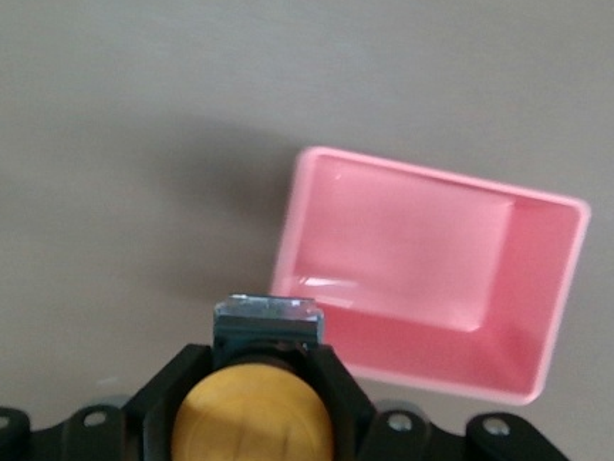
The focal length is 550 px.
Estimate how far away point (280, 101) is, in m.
0.324
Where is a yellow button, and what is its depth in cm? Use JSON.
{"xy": [253, 436], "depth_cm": 12.7}
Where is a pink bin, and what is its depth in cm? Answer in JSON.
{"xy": [435, 271], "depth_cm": 33.8}
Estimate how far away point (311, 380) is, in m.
0.141
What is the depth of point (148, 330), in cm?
33.9
